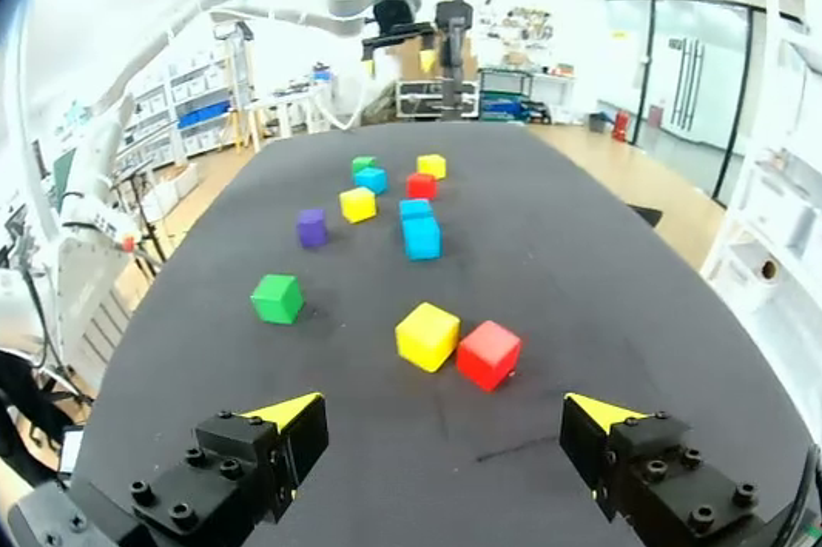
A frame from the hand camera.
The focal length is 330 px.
open gripper how much for the yellow cube near (426, 335), in centimetres? -> 3.9 cm.
When you look at this picture and think about how far things are from the camera, which would you say is nearer, the purple cube near (313, 234) or the green cube near (276, 299)? -> The green cube.
I need the actual distance from the yellow cube near (426, 335) to the red cube near (488, 350), not the on-screen one. Use centimetres. -> 4.1 cm.
Depth estimate for the red cube near (488, 350), please. Use centimetres. -> 20.1 cm.
